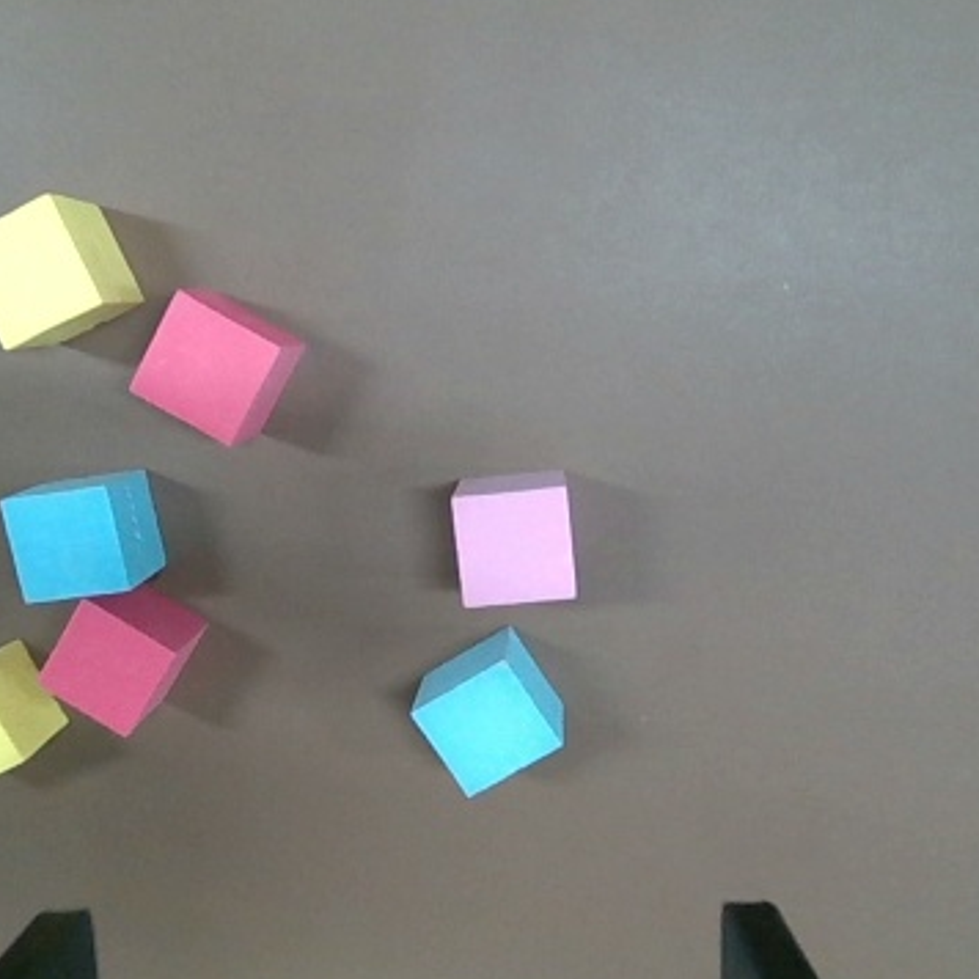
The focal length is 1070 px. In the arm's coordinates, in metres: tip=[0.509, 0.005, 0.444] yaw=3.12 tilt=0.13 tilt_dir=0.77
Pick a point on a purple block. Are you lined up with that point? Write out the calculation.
Purple block: pixel (510, 521)
Where the gripper would land: (524, 488)
Gap right in the image ≈ -0.007 m
Gap up in the image ≈ -0.016 m
Image right, in the arm's axes = (cos(yaw), sin(yaw)) = (cos(3.12), sin(3.12)) = (-1.000, 0.022)
Image up, in the arm's axes = (-sin(yaw), cos(yaw)) = (-0.022, -1.000)
Move = gap right · image right + gap up · image up = -0.007 · (-1.000, 0.022) + (-0.016) · (-0.022, -1.000) = (0.007, 0.016) m
Goal = tip + move = (0.509, 0.005) + (0.007, 0.016) = (0.516, 0.021) m
Length of the move = √(0.007² + 0.016²) = 0.017 m
Lined up (within 0.02 m)? 0.017 < 0.02, so yes
